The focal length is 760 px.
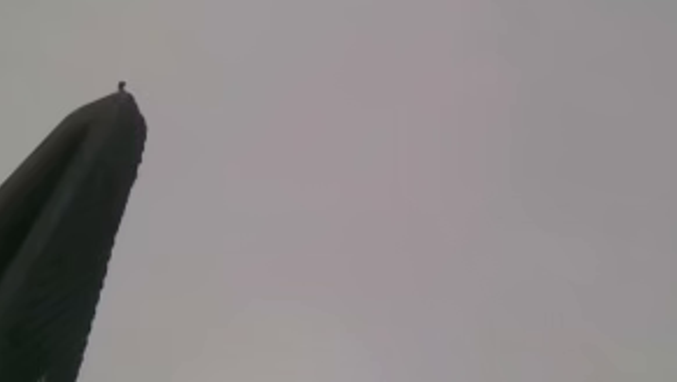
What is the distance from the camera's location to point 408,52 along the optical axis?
14.45 inches

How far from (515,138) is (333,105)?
81 mm

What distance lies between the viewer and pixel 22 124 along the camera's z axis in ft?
1.066

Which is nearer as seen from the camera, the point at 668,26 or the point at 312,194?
the point at 312,194

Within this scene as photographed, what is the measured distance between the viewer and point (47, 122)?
0.327 meters

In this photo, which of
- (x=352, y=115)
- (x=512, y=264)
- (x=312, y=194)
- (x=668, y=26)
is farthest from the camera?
(x=668, y=26)

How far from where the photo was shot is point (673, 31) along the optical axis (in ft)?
1.270

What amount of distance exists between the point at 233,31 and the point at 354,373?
19.5cm

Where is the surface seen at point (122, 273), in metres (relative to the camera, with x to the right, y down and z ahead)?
(-0.077, 0.029, 0.274)

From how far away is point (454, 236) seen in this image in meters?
0.289

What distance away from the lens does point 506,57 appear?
36.8cm

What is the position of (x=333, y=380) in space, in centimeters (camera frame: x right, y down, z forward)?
(-0.1, 6.1, 24.7)

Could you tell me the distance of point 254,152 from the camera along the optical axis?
0.316 meters

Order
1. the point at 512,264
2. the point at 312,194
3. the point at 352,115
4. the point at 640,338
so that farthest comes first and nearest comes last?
the point at 352,115, the point at 312,194, the point at 512,264, the point at 640,338

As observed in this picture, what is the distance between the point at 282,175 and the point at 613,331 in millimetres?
139

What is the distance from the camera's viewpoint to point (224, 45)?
0.367 meters

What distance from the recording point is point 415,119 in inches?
13.12

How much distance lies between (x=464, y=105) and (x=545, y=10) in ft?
0.317

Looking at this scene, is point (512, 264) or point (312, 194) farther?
point (312, 194)

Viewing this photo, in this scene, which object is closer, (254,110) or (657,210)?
(657,210)

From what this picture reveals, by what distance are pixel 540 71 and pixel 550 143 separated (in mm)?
51

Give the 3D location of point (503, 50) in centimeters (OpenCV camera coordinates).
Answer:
(8.3, -7.0, 37.1)

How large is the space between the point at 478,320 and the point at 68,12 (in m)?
0.257
